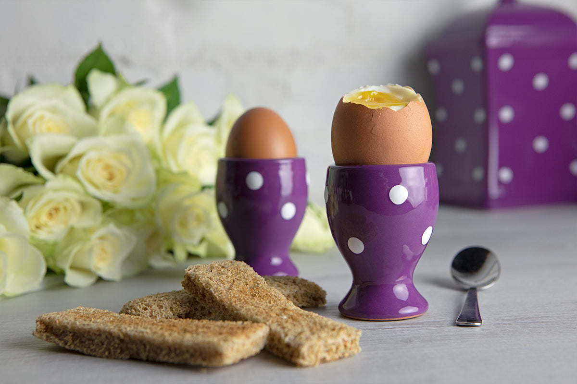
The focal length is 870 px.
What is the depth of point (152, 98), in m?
0.523
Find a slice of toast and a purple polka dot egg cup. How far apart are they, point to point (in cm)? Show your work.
Slice of toast: pixel (152, 336), depth: about 33.8 cm
Purple polka dot egg cup: pixel (382, 234), depth: about 38.4 cm
Gap in the image plane: about 10.2 cm
Depth gap = 38.4 - 33.8 = 4.6 cm
Straight-line distance = sqrt(gap in the image plane^2 + depth gap^2) = sqrt(10.2^2 + 4.6^2) = 11.2 cm
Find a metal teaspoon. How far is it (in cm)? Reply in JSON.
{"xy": [474, 280], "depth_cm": 45.1}
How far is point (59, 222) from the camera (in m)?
0.467
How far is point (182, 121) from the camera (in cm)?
54.7
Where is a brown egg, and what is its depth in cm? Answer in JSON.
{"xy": [381, 126], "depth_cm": 37.8}
